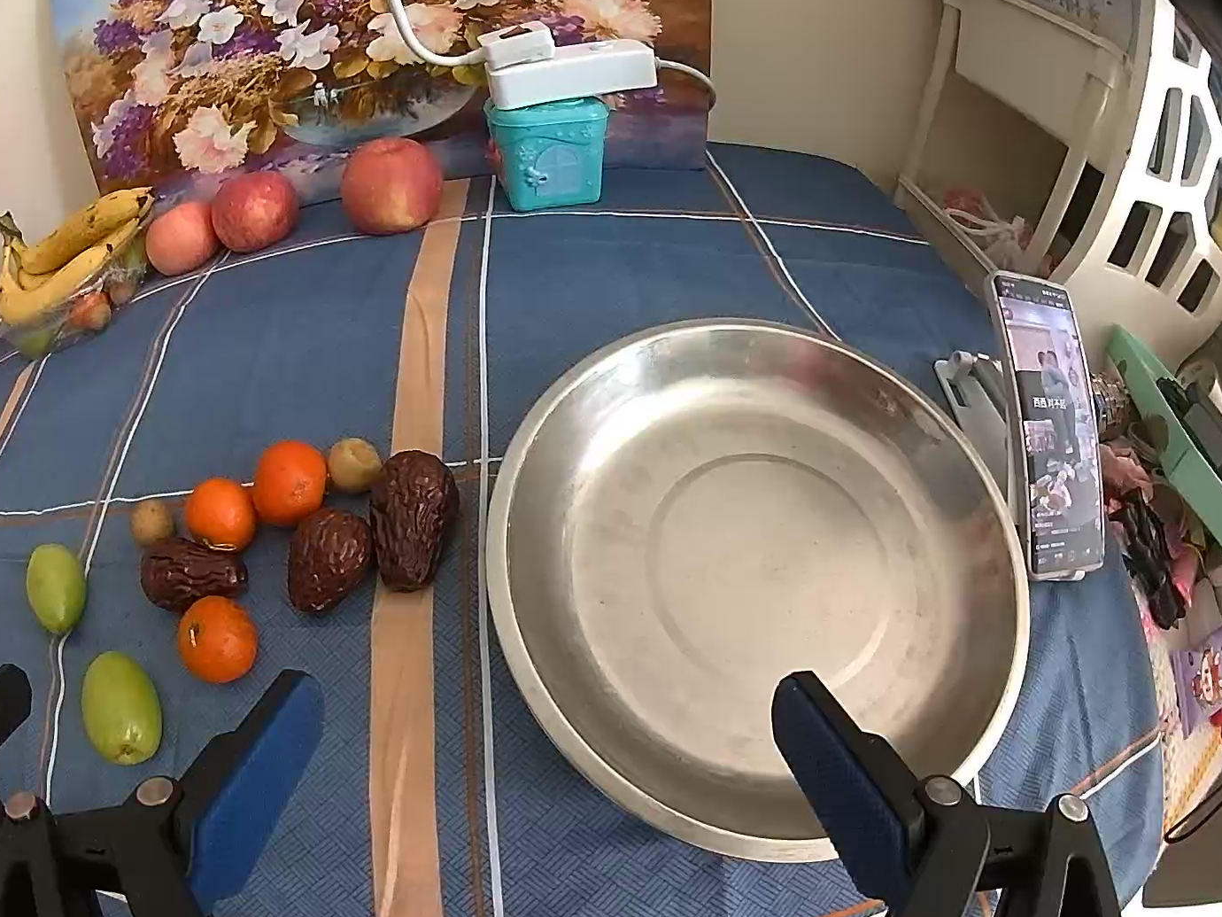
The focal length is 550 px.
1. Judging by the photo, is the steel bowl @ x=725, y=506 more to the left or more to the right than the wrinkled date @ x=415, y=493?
Right
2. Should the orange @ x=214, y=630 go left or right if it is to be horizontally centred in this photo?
Right
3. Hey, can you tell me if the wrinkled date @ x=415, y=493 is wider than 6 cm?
Nope
